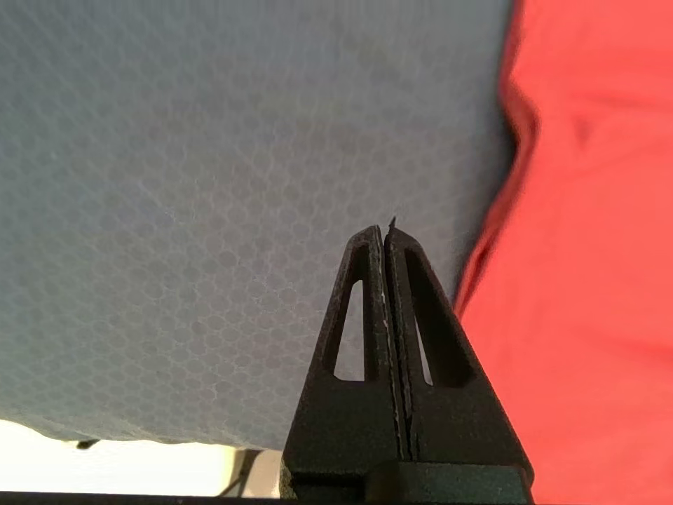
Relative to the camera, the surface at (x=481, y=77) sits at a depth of 19 centimeters.
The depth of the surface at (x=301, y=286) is 19 centimeters.
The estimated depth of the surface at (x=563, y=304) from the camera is 24 centimeters.
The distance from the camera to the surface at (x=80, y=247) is 18 centimeters.
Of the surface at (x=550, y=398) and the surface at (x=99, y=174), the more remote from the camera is the surface at (x=550, y=398).
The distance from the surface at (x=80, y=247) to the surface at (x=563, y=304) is 23 centimeters.
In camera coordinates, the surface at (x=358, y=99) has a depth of 19 centimeters.
